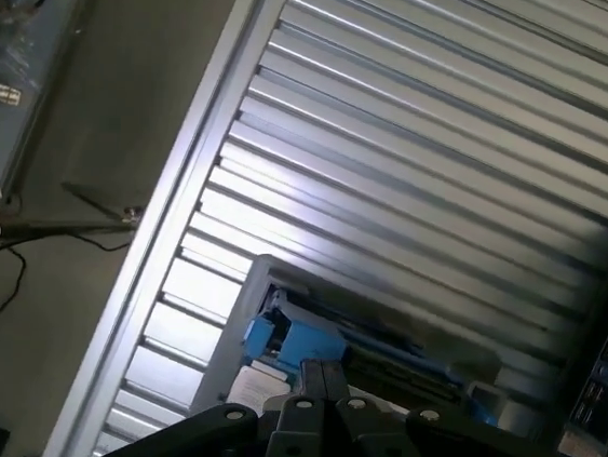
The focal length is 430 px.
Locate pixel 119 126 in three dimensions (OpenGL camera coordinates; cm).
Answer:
(-51.0, 28.0, -115.9)

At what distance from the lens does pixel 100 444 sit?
0.335m

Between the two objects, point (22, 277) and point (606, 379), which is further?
point (22, 277)

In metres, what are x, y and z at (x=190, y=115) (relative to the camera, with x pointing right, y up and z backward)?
(-0.091, 0.091, -0.340)

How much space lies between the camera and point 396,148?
0.346 metres

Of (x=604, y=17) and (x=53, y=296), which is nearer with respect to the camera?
(x=604, y=17)

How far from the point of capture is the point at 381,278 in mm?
343

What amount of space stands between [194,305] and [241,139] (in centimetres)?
13.9

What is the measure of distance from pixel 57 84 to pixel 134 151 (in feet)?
0.946

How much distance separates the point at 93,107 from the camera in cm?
116.0

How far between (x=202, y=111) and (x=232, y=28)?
0.233ft

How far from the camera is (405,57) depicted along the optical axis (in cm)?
34.8

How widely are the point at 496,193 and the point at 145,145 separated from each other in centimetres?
102.4

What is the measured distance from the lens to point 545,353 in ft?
1.142

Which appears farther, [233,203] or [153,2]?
[153,2]

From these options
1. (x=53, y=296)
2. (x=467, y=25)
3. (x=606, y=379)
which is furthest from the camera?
(x=53, y=296)

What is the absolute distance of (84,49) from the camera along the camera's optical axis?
116.3 cm

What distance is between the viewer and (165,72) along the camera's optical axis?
3.816 ft

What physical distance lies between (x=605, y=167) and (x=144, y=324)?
0.393m

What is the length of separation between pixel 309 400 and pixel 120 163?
1185 mm

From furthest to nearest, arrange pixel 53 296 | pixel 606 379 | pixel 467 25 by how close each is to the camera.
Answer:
1. pixel 53 296
2. pixel 467 25
3. pixel 606 379

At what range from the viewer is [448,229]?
0.345 m

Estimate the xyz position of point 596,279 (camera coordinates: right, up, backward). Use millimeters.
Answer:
(237, -41, -349)
